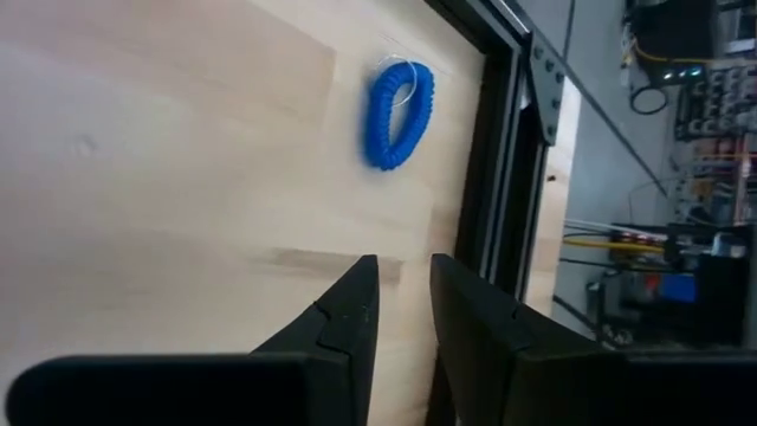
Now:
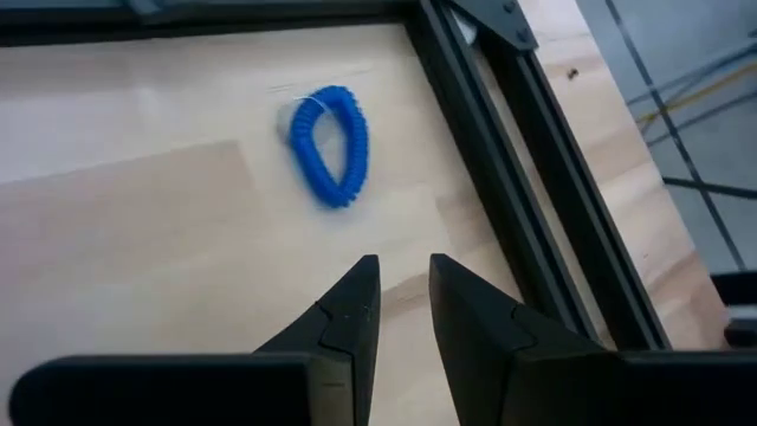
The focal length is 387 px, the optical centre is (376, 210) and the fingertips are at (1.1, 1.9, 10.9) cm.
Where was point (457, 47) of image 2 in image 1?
[513, 106]
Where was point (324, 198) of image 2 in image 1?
[370, 152]
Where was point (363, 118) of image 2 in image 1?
[430, 109]
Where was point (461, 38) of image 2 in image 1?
[519, 101]
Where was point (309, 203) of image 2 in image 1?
[353, 149]
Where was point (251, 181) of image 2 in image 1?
[325, 97]
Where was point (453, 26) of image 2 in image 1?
[520, 89]
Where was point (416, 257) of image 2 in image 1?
[395, 243]
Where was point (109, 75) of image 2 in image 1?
out of view
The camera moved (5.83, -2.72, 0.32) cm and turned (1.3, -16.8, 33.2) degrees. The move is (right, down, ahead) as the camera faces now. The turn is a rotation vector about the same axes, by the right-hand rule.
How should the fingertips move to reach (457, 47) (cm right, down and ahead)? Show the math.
Same point in image 1: (513, 106)
Lens distortion: small
With the camera's turn undone = (513, 106) rotated by (-1.3, 16.8, -33.2) degrees = (557, 2)
Parallax in x = 557 - 457 = 100 px
Pixels from centre = 557 - 376 = 181 px
Depth = (focal length × move right - pixels from centre × move ahead) / parallax = (387 × 5.83 - 181 × 0.32) / 100 = (2256.21 - 57.92) / 100 = 2198.29 / 100 = 22.0 cm
Right of the camera = (x - centre x) × depth / focal length = (457 - 376) × 22.0 / 387 = 4.6 cm
Down from the camera = (y - centre y) × depth / focal length = (47 - 210) × 22.0 / 387 = -9.3 cm
Offset = (right, down, depth) - fingertips = (4.6, -9.3, 22.0) - (1.1, 1.9, 10.9) = (3.5, -11.2, 11.1) cm
Between the fingers? no
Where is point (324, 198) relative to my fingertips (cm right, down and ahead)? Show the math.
Same point in image 1: (370, 152)
Lens distortion: small
With the camera's turn undone = (370, 152) rotated by (-1.3, 16.8, -33.2) degrees = (450, 140)
Parallax in x = 450 - 324 = 126 px
Pixels from centre = 450 - 376 = 74 px
Depth = (focal length × move right - pixels from centre × move ahead) / parallax = (387 × 5.83 - 74 × 0.32) / 126 = (2256.21 - 23.68) / 126 = 2232.53 / 126 = 17.7 cm
Right of the camera = (x - centre x) × depth / focal length = (324 - 376) × 17.7 / 387 = -2.4 cm
Down from the camera = (y - centre y) × depth / focal length = (198 - 210) × 17.7 / 387 = -0.5 cm
Offset = (right, down, depth) - fingertips = (-2.4, -0.5, 17.7) - (1.1, 1.9, 10.9) = (-3.5, -2.4, 6.8) cm
Between the fingers? no
